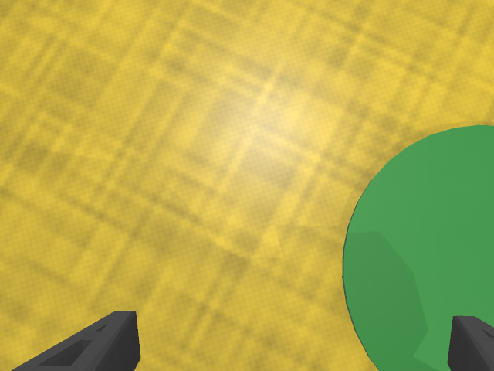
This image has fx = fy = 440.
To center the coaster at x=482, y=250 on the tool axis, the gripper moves 5.7 cm right and 1.4 cm up.
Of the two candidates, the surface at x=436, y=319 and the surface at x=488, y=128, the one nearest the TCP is the surface at x=436, y=319.
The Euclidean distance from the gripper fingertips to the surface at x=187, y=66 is 9.4 cm.
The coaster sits 13.4 cm from the camera.
